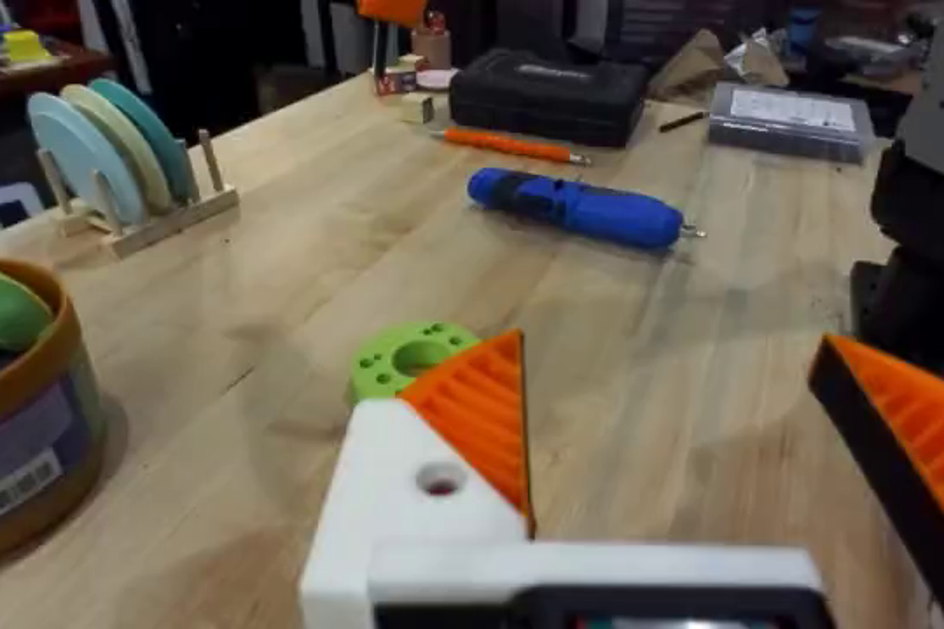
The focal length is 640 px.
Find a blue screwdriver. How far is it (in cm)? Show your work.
Location: (570, 200)
Edges: (470, 179), (694, 235)
Size in pixels = √((694 - 470)² + (235 - 179)²) = 231 px
Real size ≈ 22.0 cm
Depth = focal length · real size / size in pixels = 640 · 22.0 / 231 = 61.0 cm
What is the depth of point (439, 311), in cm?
48.3
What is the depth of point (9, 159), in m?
1.26
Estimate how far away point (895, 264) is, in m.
0.43
